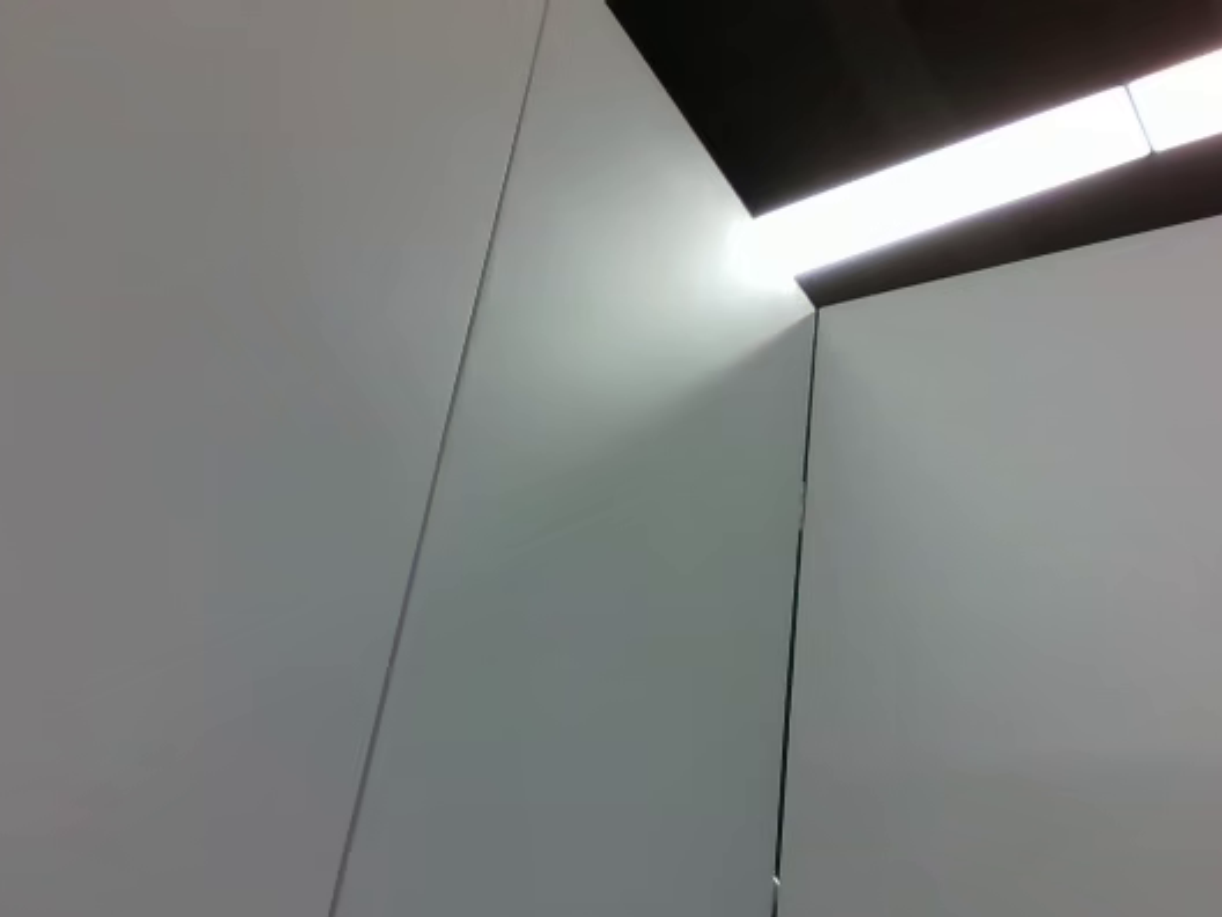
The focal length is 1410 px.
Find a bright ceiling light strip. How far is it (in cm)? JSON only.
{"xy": [961, 165], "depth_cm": 315.1}
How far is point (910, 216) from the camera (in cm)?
333.0
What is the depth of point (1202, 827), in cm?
81.7
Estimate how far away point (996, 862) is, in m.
0.881
